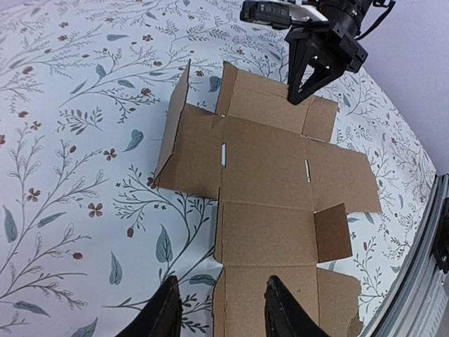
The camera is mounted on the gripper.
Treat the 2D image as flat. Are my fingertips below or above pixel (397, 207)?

Below.

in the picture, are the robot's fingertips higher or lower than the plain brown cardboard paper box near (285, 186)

Lower.

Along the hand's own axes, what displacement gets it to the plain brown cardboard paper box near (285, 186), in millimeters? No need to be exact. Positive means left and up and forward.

[-68, -40, 157]

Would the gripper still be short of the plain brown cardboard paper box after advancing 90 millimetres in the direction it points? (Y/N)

Y.

